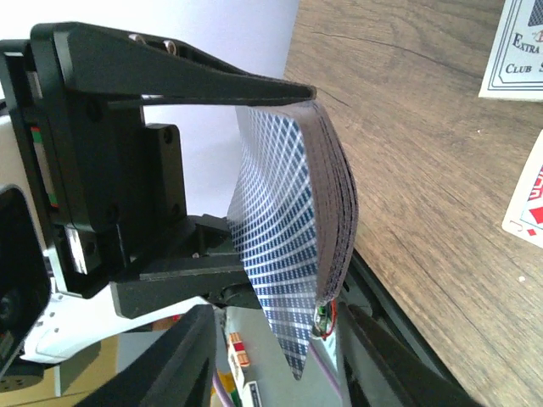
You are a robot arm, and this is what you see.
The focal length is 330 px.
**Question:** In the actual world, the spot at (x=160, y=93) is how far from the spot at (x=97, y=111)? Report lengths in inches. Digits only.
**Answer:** 1.2

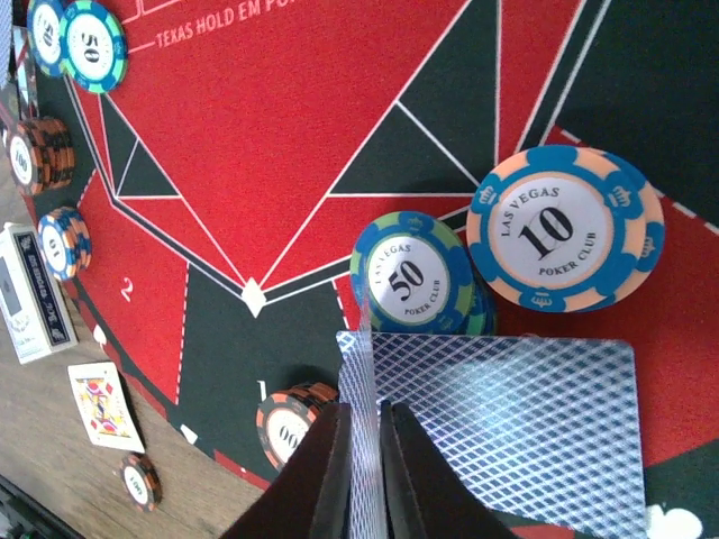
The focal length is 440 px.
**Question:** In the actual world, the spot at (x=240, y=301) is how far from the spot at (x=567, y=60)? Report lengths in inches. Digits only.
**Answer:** 5.9

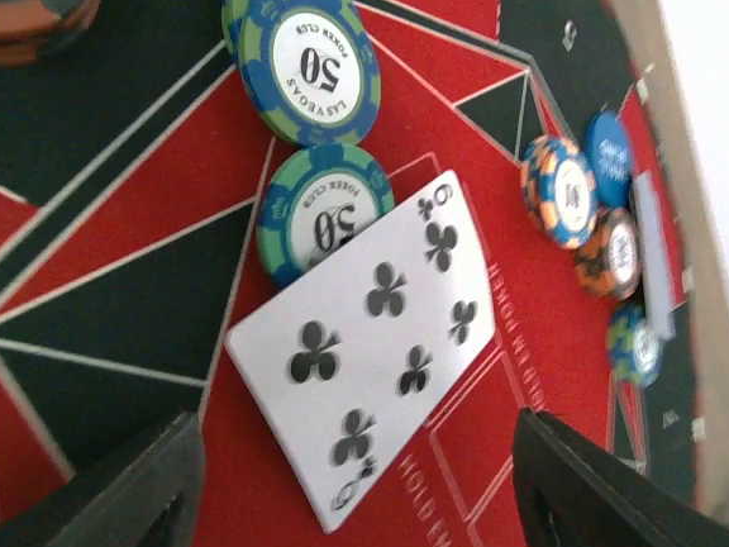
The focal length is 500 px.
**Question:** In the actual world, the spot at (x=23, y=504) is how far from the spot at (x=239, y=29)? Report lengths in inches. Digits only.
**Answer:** 3.9

